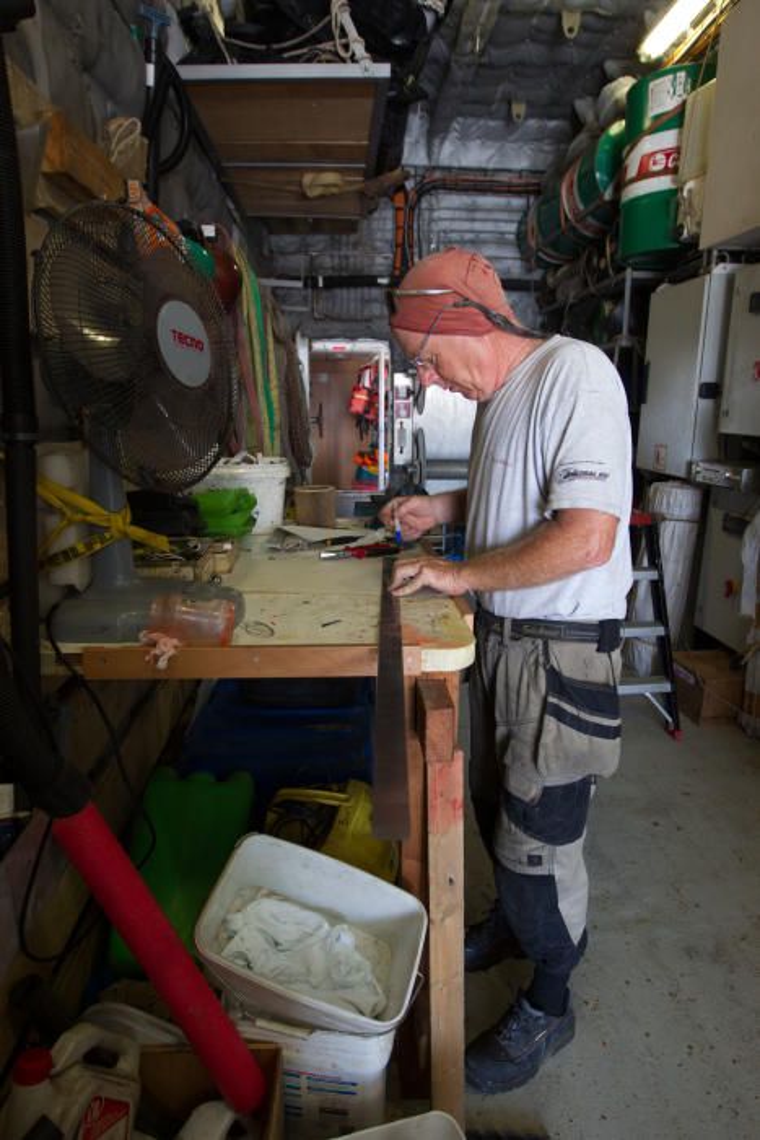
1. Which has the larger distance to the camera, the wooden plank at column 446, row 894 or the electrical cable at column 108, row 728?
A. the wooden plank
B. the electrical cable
B. the electrical cable
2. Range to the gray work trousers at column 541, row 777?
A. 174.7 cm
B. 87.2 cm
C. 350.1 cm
A. 174.7 cm
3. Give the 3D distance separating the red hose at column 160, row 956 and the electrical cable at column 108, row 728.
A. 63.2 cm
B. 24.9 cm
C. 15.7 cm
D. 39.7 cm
A. 63.2 cm
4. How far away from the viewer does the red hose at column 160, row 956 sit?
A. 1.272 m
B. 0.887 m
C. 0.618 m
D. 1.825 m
A. 1.272 m
